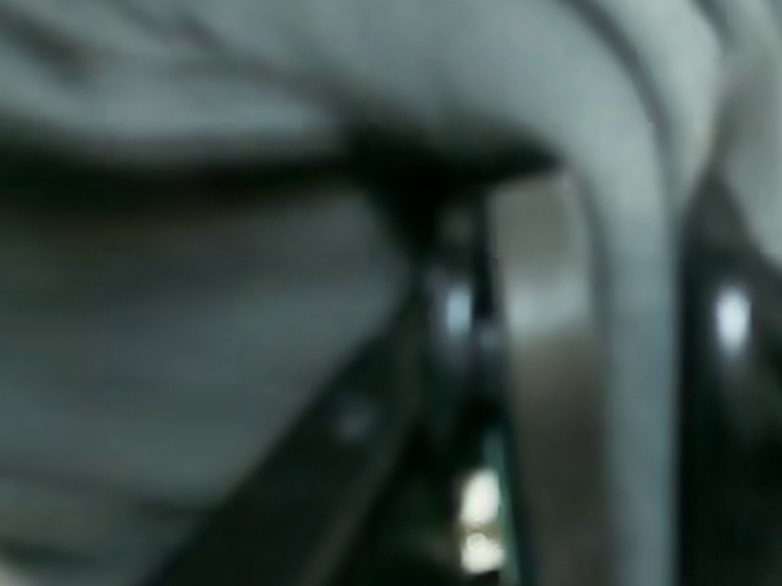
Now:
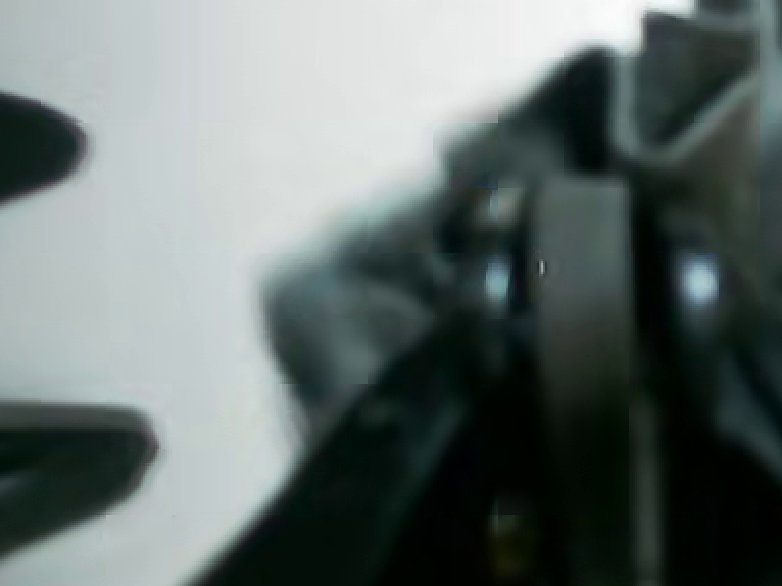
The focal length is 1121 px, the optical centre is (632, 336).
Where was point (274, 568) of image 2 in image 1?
on the gripper
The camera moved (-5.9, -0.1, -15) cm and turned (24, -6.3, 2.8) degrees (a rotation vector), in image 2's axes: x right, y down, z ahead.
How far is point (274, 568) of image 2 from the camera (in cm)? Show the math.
In image 1: it moves with the camera, so can't triangulate
Depth by eye ~ 7.1 cm
